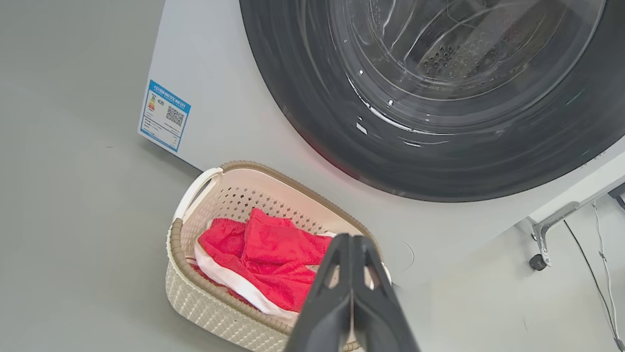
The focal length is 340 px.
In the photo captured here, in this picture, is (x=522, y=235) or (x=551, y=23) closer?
(x=551, y=23)

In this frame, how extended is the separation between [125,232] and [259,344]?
0.833 feet

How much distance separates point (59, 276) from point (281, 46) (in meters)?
0.387

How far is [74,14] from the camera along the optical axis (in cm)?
77.9

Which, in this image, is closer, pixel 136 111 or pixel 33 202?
pixel 33 202

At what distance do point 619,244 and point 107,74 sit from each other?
2.859 meters

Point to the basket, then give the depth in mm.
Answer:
(219,306), 377 mm

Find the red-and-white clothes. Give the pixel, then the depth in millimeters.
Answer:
[268, 258], 465 millimeters

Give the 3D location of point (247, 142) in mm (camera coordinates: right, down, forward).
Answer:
(-99, -49, 549)

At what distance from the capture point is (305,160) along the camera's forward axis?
536 mm

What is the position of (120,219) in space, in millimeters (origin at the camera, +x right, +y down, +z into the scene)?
(-278, 65, 522)

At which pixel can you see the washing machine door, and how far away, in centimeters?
[288,85], 44.0 centimeters

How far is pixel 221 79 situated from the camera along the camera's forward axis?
0.500m

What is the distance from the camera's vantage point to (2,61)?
0.610 meters

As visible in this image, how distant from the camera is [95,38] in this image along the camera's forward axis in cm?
75.7

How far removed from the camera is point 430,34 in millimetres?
429

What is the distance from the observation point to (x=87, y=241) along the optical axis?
1.567 ft

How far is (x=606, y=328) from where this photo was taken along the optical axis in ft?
3.614

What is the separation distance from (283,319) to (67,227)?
12.25 inches

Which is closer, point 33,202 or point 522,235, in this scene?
point 33,202

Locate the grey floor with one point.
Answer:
(20, 223)
